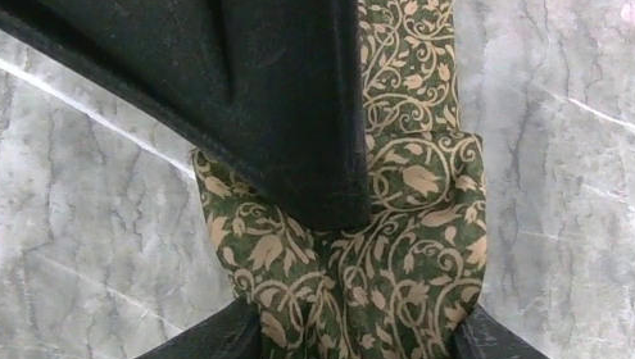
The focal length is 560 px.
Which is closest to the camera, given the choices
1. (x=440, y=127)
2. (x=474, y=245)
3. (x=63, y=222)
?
(x=474, y=245)

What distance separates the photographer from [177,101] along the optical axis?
0.322 feet

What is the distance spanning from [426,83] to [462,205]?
5.2 cm

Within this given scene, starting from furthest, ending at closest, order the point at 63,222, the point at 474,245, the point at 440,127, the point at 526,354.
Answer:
the point at 63,222 → the point at 440,127 → the point at 474,245 → the point at 526,354

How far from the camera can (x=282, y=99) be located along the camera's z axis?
9.5 cm

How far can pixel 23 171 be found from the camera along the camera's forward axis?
176 mm

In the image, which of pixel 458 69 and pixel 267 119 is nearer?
pixel 267 119

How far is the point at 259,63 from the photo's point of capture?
0.299 feet

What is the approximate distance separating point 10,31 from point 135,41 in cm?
1.7

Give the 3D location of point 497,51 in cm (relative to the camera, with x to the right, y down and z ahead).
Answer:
(5.5, -3.9, 16.7)

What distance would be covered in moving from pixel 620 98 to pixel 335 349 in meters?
0.118

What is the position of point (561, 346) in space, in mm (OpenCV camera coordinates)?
(70, 48, 148)

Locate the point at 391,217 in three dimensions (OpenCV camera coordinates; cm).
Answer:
(1.6, 0.8, 11.8)

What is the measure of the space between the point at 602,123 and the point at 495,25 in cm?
4.5

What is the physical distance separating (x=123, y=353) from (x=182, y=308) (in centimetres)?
2.1

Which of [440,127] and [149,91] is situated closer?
[149,91]

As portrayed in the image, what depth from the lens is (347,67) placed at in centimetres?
8.9

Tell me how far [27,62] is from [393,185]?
0.415 feet

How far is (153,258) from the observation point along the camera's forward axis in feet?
0.548

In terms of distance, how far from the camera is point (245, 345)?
9.4 centimetres

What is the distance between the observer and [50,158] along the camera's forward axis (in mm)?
176

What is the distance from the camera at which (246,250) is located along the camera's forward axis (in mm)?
119

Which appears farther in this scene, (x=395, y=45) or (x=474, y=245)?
(x=395, y=45)
